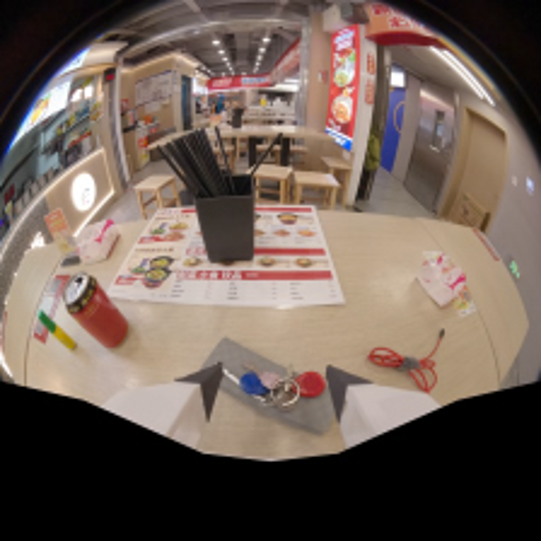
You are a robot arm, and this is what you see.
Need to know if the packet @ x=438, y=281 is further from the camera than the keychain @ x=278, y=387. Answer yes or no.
yes
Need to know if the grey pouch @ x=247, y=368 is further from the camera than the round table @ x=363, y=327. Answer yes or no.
no
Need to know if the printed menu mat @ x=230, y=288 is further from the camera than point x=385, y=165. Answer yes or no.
no
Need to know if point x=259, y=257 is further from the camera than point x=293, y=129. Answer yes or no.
no
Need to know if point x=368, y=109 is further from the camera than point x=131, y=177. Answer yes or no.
no
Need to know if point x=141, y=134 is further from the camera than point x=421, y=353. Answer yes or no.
yes
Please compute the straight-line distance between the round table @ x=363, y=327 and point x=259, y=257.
20.9 centimetres
